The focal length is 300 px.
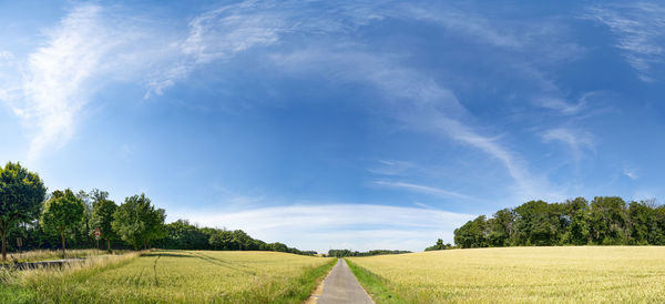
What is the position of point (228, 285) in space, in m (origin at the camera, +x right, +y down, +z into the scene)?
(-5.74, 7.40, 16.45)

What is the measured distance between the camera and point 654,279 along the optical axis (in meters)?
18.3

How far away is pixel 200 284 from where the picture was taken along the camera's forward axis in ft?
56.1

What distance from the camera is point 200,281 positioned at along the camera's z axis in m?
18.8

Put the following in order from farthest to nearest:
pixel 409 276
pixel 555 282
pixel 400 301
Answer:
1. pixel 409 276
2. pixel 555 282
3. pixel 400 301

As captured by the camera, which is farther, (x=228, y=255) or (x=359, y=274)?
(x=228, y=255)

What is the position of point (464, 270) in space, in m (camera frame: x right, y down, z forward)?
(13.94, 12.43, 31.25)

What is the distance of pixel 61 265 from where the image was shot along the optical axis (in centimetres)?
2095

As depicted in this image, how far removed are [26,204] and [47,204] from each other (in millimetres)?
15931

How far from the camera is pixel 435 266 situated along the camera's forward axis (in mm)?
38062

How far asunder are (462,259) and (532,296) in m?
50.0

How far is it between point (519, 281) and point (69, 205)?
208 ft

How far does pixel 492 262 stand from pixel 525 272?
1861 centimetres

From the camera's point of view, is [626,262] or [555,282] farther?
[626,262]

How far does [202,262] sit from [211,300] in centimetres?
3223

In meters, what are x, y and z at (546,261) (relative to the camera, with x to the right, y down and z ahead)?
(29.42, 14.98, 40.72)

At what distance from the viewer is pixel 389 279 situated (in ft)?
76.1

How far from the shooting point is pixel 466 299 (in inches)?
538

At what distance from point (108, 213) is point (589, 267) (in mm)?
89279

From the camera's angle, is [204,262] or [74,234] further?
[74,234]

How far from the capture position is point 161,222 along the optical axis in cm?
6650

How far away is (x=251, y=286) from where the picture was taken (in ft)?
48.6

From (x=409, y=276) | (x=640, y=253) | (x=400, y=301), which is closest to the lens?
(x=400, y=301)
